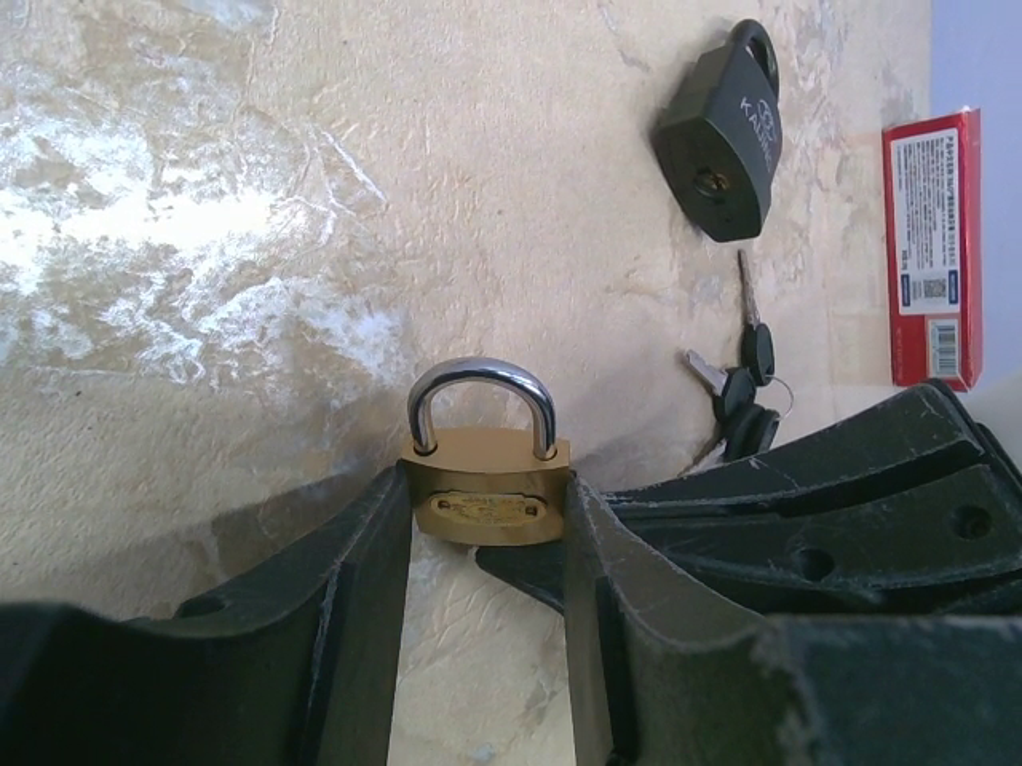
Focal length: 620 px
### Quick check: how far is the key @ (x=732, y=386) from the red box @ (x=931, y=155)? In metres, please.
0.261 m

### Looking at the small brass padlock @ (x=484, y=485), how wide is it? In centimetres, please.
3.8 cm

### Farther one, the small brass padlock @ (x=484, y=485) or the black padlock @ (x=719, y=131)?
The black padlock

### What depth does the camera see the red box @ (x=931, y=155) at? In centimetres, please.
39.6 cm

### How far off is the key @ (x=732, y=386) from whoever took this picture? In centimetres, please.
27.0 cm

